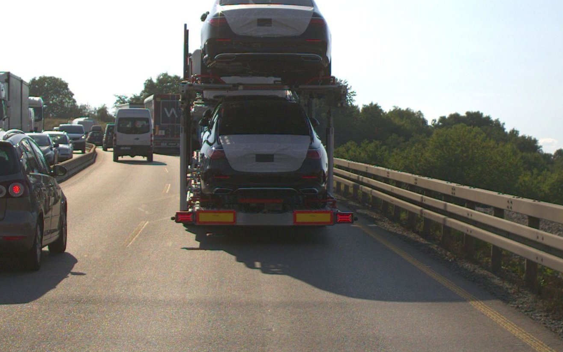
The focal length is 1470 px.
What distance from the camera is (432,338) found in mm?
11471

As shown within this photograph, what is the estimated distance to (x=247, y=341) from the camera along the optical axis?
1122 centimetres

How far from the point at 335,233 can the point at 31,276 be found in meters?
5.67

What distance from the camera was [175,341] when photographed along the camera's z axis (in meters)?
11.1

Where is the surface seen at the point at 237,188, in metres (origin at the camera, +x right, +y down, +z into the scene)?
(-0.61, 0.17, 20.26)

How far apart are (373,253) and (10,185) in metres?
6.32

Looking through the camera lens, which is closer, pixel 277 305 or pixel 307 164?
pixel 277 305

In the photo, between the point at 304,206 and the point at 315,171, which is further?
the point at 304,206

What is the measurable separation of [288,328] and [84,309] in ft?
6.70

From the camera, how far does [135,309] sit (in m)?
13.1

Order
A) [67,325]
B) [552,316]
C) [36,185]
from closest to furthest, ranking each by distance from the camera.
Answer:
[67,325] → [552,316] → [36,185]

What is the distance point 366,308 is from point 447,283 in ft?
8.33

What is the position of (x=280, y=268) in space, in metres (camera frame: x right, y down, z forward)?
(-0.02, 1.08, 17.28)

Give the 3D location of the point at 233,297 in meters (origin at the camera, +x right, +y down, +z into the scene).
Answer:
(-0.46, 1.16, 14.15)

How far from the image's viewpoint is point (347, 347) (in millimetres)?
10880

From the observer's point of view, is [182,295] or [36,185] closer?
[182,295]

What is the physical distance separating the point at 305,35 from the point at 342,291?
20.4 feet

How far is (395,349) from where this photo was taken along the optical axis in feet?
35.5

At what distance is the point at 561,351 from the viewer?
10.8 m

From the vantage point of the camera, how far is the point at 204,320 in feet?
40.7

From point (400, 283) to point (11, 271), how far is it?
14.4ft

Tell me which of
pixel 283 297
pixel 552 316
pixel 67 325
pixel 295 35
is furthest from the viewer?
pixel 295 35

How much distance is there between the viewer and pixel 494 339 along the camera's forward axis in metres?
11.4
